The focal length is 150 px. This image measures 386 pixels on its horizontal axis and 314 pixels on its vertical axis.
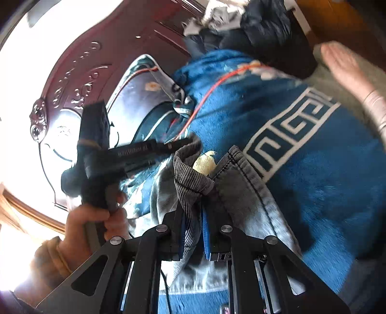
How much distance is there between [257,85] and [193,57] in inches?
13.58

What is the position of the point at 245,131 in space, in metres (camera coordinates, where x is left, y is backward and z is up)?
(-0.079, -0.203, 0.043)

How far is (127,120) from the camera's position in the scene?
0.431m

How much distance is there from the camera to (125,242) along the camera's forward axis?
66mm

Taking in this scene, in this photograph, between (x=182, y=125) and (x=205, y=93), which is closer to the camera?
(x=205, y=93)

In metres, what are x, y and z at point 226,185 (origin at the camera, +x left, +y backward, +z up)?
(-0.047, -0.193, -0.031)

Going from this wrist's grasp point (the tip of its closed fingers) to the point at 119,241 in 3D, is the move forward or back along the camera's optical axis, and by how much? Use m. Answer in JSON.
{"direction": "back", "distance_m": 0.066}

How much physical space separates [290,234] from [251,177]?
8.3cm

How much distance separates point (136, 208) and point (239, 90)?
0.403 meters

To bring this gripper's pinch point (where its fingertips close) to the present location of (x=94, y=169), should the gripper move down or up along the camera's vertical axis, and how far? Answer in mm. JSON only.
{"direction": "up", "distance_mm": 29}

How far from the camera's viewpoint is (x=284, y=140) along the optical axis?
154 mm

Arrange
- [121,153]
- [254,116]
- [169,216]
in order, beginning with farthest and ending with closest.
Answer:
1. [254,116]
2. [121,153]
3. [169,216]

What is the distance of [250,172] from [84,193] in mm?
192

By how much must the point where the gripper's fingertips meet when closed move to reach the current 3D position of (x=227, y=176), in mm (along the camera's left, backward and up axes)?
(-47, -67, 17)

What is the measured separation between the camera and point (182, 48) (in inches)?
17.77

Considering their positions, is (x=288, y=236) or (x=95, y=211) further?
(x=95, y=211)

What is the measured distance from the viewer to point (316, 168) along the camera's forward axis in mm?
116

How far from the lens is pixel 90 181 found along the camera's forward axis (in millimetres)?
125

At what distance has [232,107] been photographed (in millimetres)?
239

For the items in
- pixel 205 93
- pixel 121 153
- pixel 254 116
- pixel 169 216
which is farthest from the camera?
pixel 205 93

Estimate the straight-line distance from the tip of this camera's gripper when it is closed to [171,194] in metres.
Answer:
0.028

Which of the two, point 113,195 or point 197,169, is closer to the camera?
point 113,195

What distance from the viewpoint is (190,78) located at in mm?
391

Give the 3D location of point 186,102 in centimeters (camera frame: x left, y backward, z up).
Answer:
(1.1, -34.9, 14.8)

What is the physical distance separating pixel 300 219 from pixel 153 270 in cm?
13.8

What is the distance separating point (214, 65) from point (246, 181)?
0.334m

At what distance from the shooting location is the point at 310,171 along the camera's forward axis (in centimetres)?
11.9
